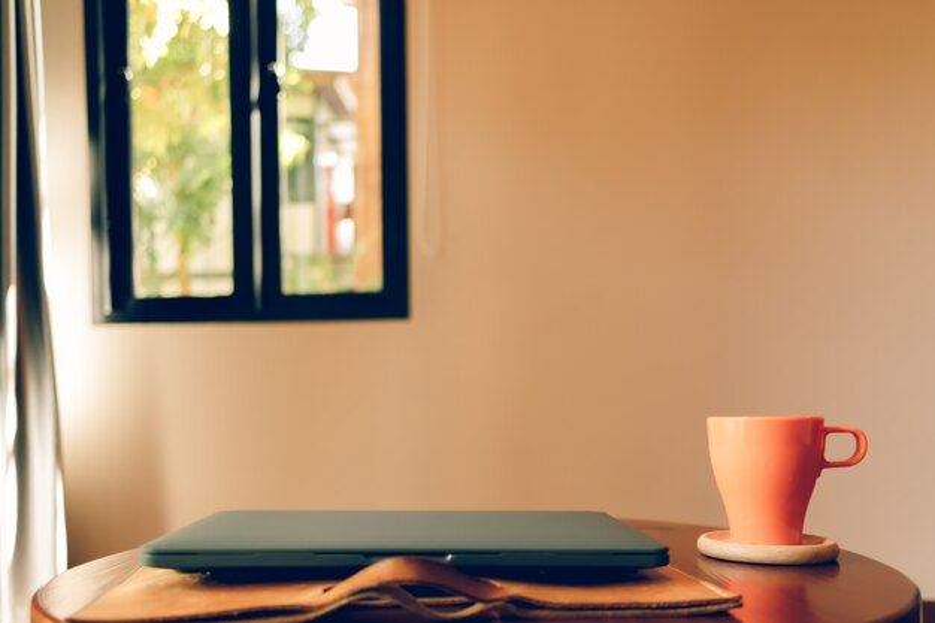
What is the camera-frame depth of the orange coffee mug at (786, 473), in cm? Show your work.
Opposite edges: (707, 449), (868, 449)
True span parallel to the image plane ≈ 14.0 cm
Apparent span = 868 - 707 = 161 px
Focal length ≈ 1010 px
Distance = focal length × true span / apparent span = 1010 × 14.0 / 161 = 87.8 cm
